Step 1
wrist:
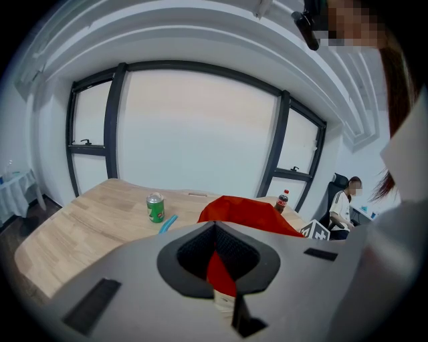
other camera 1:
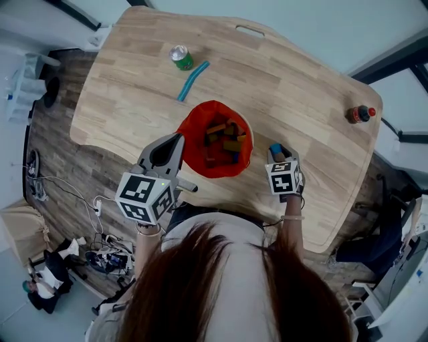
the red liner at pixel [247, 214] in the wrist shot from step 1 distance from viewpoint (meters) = 0.200
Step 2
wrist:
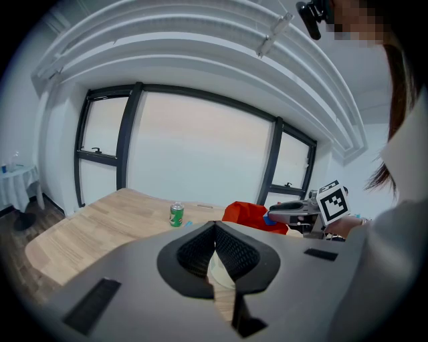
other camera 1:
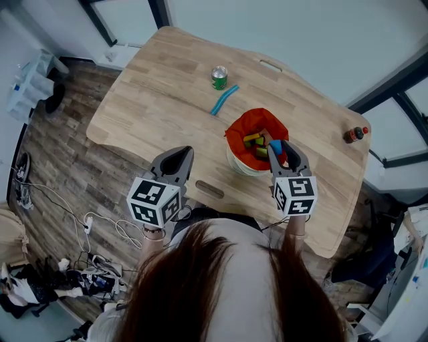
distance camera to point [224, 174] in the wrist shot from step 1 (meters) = 1.018
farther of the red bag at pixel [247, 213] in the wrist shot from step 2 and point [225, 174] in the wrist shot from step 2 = point [225, 174] in the wrist shot from step 2
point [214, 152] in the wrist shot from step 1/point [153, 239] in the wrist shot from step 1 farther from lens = point [214, 152] in the wrist shot from step 1
